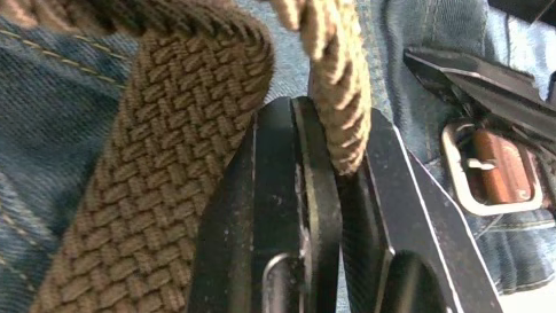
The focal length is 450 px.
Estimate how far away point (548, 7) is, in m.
0.214
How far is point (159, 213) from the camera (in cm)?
8.8
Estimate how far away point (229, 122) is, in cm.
9.5
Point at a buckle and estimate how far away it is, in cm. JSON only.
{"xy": [494, 173], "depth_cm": 19.6}
